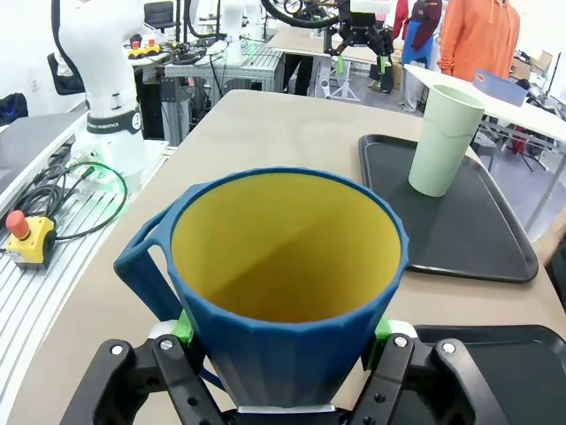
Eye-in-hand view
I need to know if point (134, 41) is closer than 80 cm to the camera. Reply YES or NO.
NO

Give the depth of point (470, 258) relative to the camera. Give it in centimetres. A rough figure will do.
Estimated at 36 cm.

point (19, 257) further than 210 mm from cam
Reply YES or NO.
YES

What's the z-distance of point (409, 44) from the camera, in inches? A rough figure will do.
118 in or so.

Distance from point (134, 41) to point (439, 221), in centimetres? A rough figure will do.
Roughly 187 cm.

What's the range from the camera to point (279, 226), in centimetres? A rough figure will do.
Point (279, 226) sits about 14 cm away.

